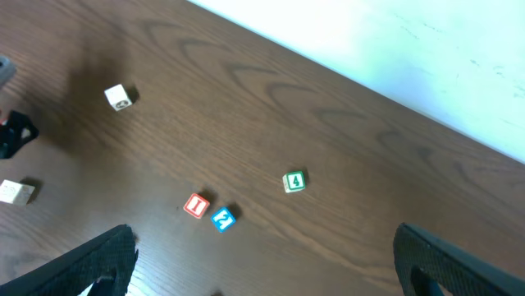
Q1. Give me the range from the camera to the cube at (294, 182). (in millimetres) Reply in plain English.
A1. That's 455 millimeters.

Q2. The block at (195, 205) — how wide is it in reality, in millimetres? Reply in plain English.
A2. It's about 33 millimeters across.

Q3. Find the distance between the block at (195, 205) and the camera. (in millimetres) Reply in plain English.
A3. That's 426 millimeters.

